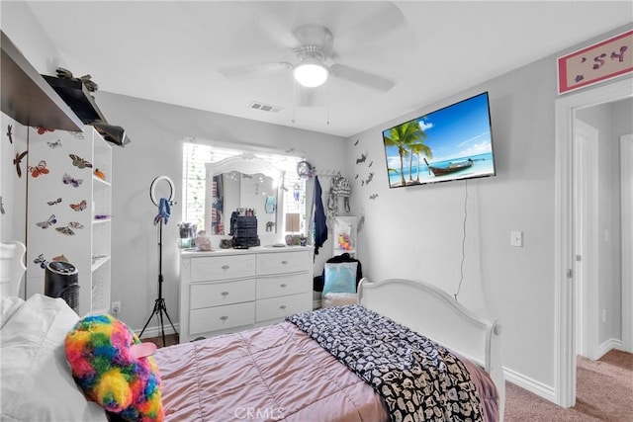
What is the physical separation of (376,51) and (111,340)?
223cm

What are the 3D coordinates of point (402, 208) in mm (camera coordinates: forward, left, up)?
(3443, -1033, 36)

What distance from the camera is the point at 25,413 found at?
1.93 ft

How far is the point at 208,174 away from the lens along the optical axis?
3.37m

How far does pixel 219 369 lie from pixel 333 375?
55 centimetres

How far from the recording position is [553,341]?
2107 mm

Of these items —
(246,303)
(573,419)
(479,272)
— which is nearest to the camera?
(573,419)

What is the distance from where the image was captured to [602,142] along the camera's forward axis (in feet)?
9.16

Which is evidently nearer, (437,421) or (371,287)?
(437,421)

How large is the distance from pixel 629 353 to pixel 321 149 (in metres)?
3.99

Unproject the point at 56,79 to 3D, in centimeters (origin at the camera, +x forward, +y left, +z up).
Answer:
(157, 143, 73)

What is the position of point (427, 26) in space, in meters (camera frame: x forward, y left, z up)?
(1.80, -0.70, 1.16)

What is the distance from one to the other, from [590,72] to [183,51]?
2840mm

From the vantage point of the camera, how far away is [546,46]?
201 centimetres

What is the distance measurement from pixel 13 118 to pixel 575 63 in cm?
332

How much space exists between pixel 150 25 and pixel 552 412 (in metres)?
3.73

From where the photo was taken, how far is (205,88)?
8.92 feet

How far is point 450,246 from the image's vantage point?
2.84 metres

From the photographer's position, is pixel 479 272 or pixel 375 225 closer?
pixel 479 272

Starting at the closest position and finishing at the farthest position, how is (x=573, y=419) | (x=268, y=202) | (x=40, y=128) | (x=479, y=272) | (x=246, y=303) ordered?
1. (x=40, y=128)
2. (x=573, y=419)
3. (x=479, y=272)
4. (x=246, y=303)
5. (x=268, y=202)

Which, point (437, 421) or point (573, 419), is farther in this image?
point (573, 419)

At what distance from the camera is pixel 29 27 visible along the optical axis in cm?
163

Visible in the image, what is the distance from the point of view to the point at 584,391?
2.21 m
